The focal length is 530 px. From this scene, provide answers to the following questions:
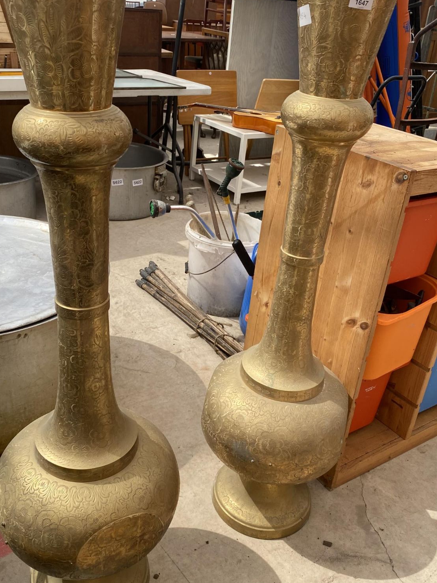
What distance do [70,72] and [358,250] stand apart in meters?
1.10

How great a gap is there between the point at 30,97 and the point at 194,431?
63.1 inches

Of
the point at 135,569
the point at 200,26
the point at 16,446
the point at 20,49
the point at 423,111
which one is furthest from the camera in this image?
the point at 200,26

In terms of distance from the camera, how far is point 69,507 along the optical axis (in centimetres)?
116

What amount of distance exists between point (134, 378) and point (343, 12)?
176 cm

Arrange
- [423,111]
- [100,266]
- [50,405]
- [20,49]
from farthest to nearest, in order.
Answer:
[423,111] → [50,405] → [100,266] → [20,49]

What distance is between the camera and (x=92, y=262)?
3.33ft

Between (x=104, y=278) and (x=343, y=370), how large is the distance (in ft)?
3.43

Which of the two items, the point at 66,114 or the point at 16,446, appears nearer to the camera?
the point at 66,114

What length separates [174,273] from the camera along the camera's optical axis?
135 inches

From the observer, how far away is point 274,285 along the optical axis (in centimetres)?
201

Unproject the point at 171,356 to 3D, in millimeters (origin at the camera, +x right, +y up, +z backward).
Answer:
(-236, -325, -2652)

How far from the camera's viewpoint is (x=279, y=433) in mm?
1530

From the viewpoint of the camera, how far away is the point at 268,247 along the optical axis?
2016mm

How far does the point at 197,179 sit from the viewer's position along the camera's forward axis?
524cm

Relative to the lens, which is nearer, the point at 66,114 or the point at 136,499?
the point at 66,114

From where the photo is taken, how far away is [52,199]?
0.96 m

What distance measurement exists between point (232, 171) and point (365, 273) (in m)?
0.88

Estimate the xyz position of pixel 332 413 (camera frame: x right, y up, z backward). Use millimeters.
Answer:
(335, -361, -1583)

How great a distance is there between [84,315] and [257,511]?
1071 millimetres

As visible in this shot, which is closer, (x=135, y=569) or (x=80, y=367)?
(x=80, y=367)

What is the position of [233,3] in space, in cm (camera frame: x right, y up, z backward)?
(14, 273, -511)

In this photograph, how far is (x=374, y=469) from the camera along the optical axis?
6.95 feet
